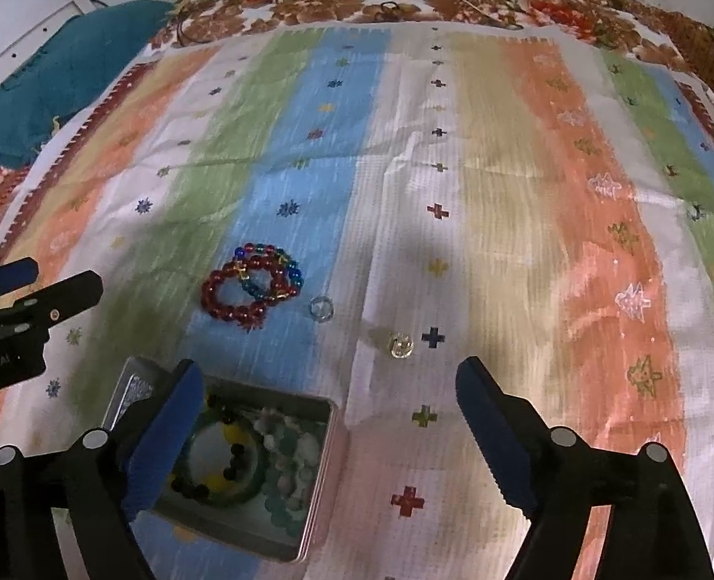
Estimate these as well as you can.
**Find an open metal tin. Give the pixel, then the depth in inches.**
(x=242, y=476), 8.5 in

